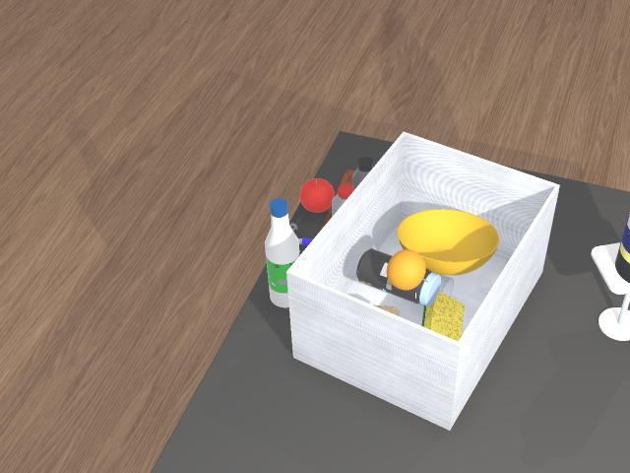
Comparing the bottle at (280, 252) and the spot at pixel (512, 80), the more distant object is the spot at pixel (512, 80).
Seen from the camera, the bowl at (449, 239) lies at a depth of 5.7 feet.
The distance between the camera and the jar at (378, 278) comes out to 5.3 feet.
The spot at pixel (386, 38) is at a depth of 12.1 feet.
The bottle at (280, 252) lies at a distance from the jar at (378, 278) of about 0.6 feet.
